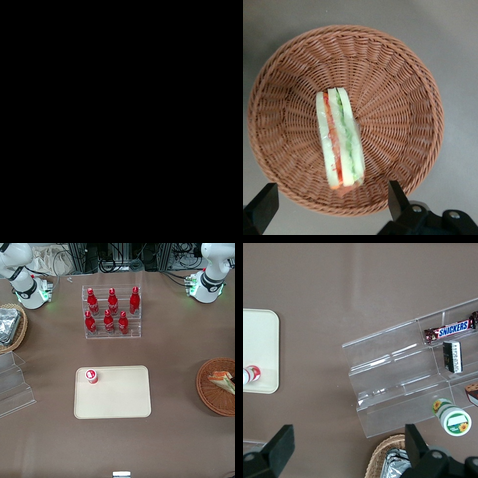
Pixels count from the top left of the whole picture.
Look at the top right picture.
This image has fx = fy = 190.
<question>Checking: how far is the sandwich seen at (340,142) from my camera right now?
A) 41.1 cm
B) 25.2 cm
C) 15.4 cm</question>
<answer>B)</answer>
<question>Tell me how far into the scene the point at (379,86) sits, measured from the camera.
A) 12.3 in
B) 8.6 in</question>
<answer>A)</answer>
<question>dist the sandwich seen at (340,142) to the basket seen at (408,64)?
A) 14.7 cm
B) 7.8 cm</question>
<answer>A)</answer>
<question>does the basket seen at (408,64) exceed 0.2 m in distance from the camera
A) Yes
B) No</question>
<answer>A)</answer>
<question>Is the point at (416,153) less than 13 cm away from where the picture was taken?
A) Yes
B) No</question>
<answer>B)</answer>
